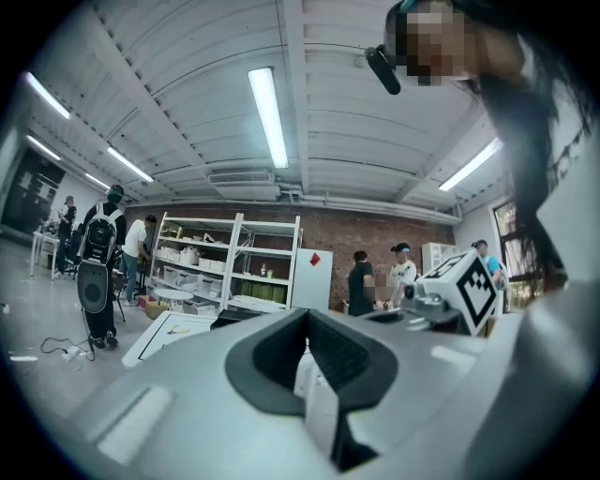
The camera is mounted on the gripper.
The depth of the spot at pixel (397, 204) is 2.36m.
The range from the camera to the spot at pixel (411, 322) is 0.11m.
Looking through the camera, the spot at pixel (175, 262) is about 2.05m away.
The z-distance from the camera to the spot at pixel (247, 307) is 1.85m.
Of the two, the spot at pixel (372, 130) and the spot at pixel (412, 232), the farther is the spot at pixel (412, 232).
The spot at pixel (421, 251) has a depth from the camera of 2.52m.
